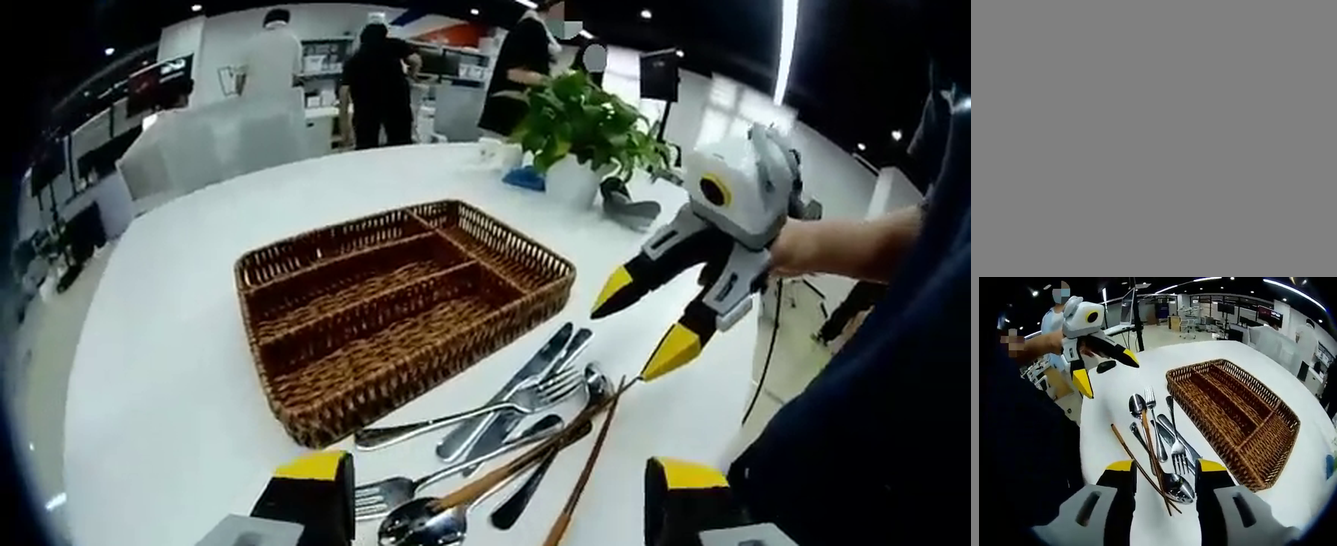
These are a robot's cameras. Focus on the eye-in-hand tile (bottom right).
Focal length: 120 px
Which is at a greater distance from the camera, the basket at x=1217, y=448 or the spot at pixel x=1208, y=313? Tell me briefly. The more distant is the spot at pixel x=1208, y=313.
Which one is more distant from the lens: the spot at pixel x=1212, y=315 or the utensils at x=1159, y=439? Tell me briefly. The spot at pixel x=1212, y=315 is the more distant one.
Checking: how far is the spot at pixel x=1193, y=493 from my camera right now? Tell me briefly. 15.3 centimetres, roughly.
